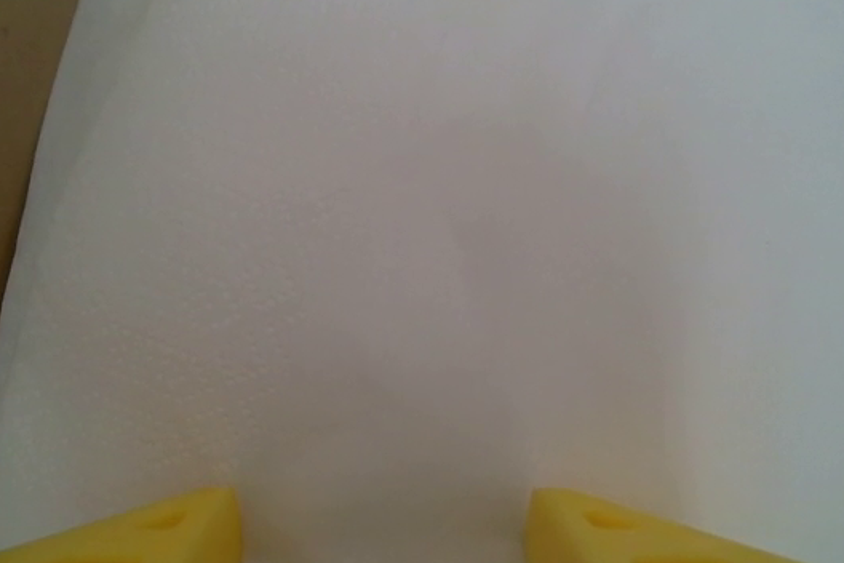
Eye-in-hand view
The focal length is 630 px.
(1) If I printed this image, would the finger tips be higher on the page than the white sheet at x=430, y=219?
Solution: No.
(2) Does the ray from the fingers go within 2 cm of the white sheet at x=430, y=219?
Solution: No
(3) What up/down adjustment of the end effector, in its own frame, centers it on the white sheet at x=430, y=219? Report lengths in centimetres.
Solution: Up: 4.2 cm.
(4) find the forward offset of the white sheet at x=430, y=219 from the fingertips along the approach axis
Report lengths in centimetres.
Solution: Approx. 1.4 cm.
